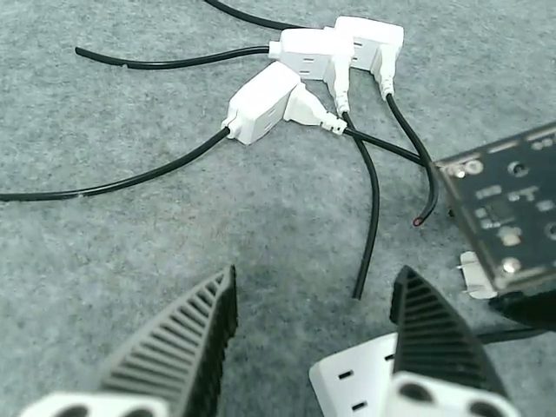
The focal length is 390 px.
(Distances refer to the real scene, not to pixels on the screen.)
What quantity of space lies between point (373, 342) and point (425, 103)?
193 mm

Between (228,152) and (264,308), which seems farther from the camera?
(228,152)

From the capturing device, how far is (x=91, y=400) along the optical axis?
0.071 meters

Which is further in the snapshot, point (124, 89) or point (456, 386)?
point (124, 89)

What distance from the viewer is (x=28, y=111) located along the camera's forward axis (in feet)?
0.747

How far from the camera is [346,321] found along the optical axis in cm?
18.8

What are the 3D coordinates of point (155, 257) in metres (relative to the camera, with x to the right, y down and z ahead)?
(-0.059, 0.023, 0.190)

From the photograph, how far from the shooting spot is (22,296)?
0.561ft

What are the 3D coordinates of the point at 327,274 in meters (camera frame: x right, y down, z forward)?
(0.026, 0.034, 0.200)

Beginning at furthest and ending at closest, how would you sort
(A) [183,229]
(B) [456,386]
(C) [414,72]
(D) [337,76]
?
(C) [414,72]
(D) [337,76]
(A) [183,229]
(B) [456,386]

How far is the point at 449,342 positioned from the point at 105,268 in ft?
0.499

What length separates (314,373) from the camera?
6.45 inches

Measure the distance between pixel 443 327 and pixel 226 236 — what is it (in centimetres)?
12.8

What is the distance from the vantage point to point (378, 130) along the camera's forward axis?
26.4 cm

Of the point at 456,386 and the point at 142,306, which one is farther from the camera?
the point at 142,306

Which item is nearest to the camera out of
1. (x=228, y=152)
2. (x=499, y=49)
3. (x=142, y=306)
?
(x=142, y=306)

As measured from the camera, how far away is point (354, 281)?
0.200m

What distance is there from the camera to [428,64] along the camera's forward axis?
31.5 cm

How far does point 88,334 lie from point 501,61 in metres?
0.366

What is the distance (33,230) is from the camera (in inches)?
7.38

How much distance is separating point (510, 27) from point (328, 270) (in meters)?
0.329

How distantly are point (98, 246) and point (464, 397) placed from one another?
16.7 centimetres

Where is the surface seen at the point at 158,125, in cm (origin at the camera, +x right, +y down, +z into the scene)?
(-7.1, -5.1, 23.7)
